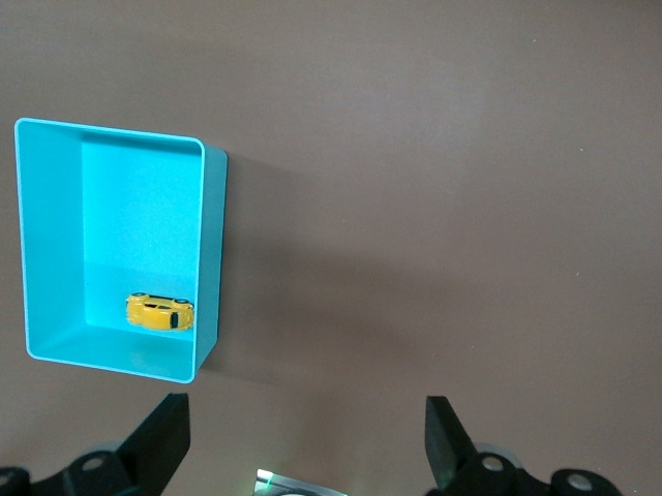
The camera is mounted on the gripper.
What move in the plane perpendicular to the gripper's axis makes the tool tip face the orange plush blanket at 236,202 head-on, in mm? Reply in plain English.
I can't find the orange plush blanket in this picture.
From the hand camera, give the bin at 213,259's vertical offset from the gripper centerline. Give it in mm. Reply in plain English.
To line the gripper up with the bin at 213,259 in its own frame, it must move 17 mm up.
